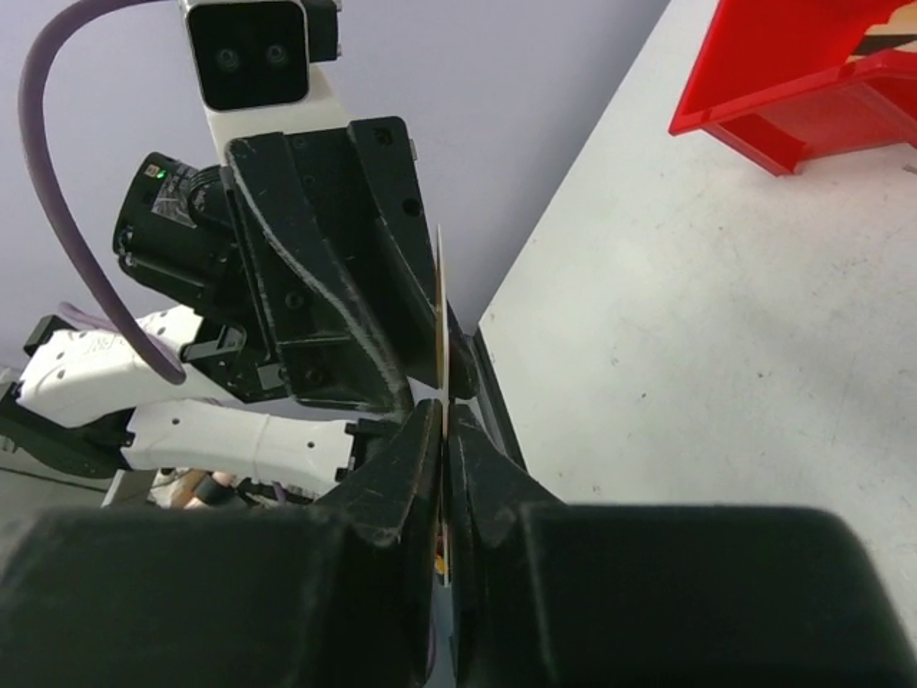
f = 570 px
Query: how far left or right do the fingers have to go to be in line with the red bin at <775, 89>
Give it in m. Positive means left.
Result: -0.170
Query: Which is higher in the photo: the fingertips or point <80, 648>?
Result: The fingertips
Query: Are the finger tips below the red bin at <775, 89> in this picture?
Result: Yep
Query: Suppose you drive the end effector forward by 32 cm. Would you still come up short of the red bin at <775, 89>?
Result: Nope
